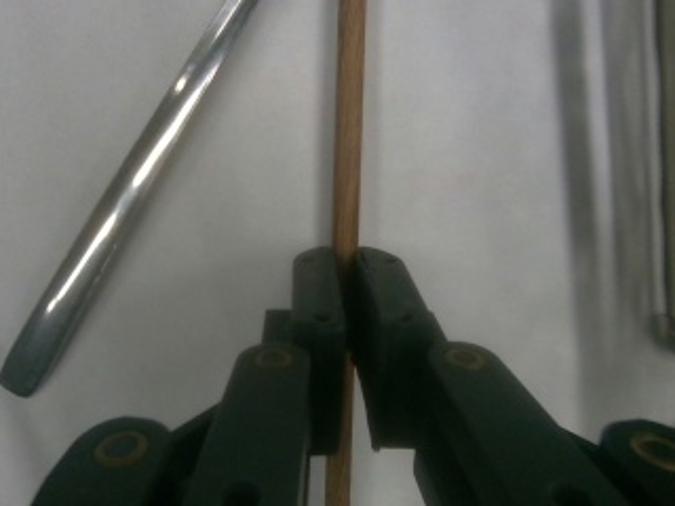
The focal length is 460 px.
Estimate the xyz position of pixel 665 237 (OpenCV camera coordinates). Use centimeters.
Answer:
(8.4, -0.4, 12.4)

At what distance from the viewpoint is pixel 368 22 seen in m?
0.104

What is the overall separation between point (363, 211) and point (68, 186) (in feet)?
0.230

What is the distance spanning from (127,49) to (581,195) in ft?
0.378

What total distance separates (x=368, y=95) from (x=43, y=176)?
0.254 ft

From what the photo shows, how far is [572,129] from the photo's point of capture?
0.385 ft

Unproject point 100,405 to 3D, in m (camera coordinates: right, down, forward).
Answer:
(-0.062, 0.040, 0.114)

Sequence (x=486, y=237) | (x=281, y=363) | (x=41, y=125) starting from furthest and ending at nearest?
(x=486, y=237), (x=41, y=125), (x=281, y=363)

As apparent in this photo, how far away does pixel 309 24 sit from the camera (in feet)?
0.336

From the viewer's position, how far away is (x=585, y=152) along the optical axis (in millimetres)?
119

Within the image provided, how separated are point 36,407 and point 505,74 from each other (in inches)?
5.64

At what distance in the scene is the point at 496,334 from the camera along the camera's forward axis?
0.419ft

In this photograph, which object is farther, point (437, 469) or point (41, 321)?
point (41, 321)

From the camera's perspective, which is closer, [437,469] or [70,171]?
[437,469]

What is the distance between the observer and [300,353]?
6.4cm

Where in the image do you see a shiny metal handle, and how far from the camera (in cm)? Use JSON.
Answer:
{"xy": [131, 199], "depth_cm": 10.4}

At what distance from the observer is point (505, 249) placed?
0.401 ft

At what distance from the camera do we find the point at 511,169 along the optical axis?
117mm
